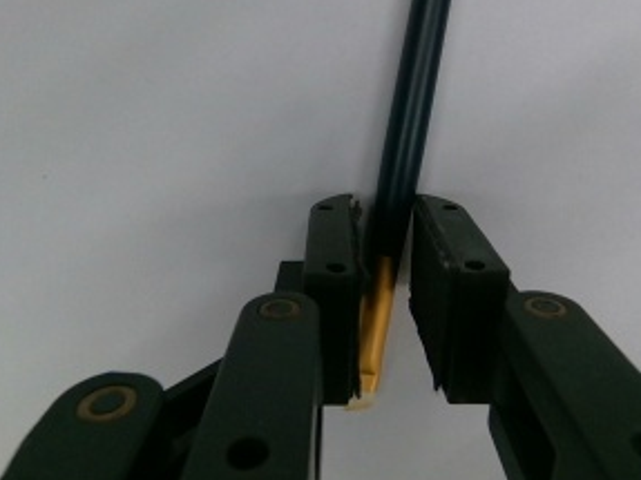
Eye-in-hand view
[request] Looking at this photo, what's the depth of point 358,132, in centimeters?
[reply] It's roughly 10.1 centimeters from the lens.
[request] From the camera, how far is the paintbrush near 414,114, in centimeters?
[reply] 9.6 centimeters.
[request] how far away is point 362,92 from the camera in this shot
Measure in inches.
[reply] Estimated at 3.9 inches.
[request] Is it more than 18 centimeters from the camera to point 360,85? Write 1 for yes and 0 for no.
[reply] 0
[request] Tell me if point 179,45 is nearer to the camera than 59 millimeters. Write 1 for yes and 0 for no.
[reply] 0
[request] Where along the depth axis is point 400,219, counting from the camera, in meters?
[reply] It's about 0.095 meters away.
